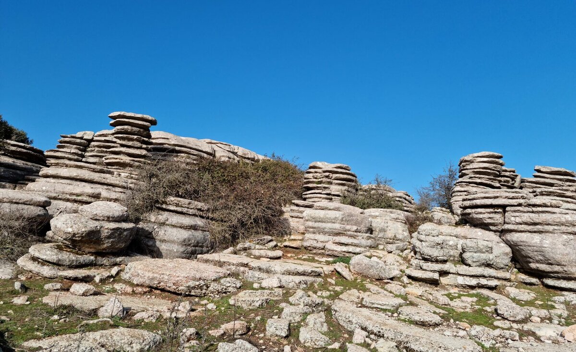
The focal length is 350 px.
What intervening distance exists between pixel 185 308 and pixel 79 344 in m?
1.96

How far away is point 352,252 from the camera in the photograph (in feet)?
30.5

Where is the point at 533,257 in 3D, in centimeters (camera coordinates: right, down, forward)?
(546, 182, 781)

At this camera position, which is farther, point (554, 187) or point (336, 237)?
point (554, 187)

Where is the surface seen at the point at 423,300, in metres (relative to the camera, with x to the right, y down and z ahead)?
(2.55, 2.35, 6.61)

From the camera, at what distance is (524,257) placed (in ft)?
26.1

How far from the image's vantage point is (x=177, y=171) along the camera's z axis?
10.9 metres

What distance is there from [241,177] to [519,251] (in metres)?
8.14

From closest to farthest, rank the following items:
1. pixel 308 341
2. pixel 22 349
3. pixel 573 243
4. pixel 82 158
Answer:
pixel 22 349, pixel 308 341, pixel 573 243, pixel 82 158

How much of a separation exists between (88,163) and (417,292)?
404 inches

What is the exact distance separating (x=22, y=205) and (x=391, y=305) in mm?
7889

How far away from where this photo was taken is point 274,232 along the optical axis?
10781 millimetres

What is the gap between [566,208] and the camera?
817 centimetres

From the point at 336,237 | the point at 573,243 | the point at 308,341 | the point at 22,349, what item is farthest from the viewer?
the point at 336,237

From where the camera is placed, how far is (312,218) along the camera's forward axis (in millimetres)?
10375

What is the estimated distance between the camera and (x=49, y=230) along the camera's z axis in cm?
783

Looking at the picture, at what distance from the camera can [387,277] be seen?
765 cm

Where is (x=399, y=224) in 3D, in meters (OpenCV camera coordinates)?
(3.41, 1.50, 10.71)

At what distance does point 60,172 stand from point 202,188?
382cm

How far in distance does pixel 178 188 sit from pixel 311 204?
4.47 meters

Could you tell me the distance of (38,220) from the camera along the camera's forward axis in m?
7.79

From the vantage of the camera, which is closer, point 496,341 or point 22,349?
point 22,349

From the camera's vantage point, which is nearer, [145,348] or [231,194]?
[145,348]
